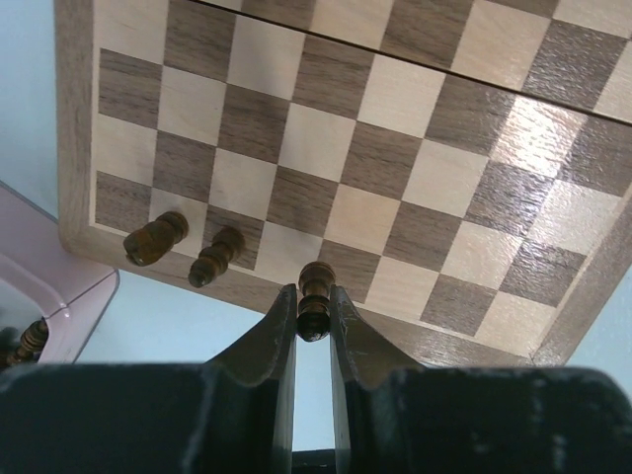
Which border of the frame, right or left, lies nearest the dark brown pawn located at column 145, row 246? left
Reading the photo right to left like a line of Arabic text, do you come to the chequered wooden board located at column 457, row 199 before or after the photo's centre? before
